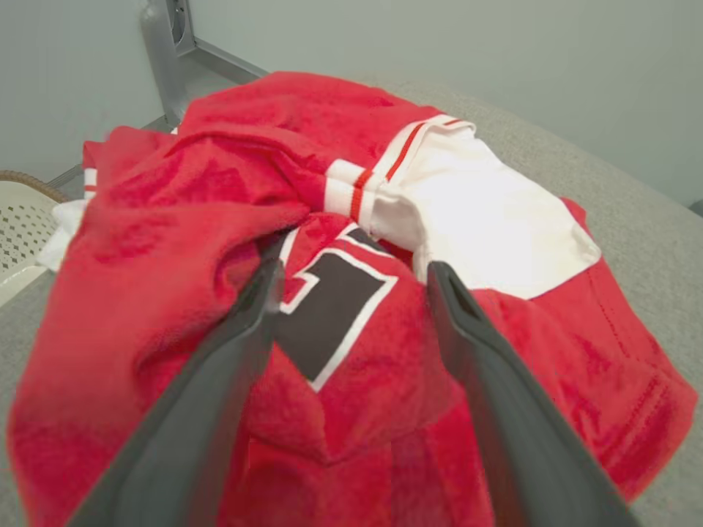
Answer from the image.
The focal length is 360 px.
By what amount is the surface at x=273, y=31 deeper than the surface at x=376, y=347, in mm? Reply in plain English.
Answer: Subtracting the depth of the surface at x=376, y=347 from that of the surface at x=273, y=31 gives 573 mm.
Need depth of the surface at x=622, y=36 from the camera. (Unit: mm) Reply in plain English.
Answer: Along the camera's viewing axis, the surface at x=622, y=36 is 421 mm out.
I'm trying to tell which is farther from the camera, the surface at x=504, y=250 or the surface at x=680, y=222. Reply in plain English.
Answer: Measured from the camera, the farther of the surface at x=504, y=250 and the surface at x=680, y=222 is the surface at x=680, y=222.
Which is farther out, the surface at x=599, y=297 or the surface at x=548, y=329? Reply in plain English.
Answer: From the camera's viewpoint, the farther of the surface at x=599, y=297 and the surface at x=548, y=329 is the surface at x=599, y=297.
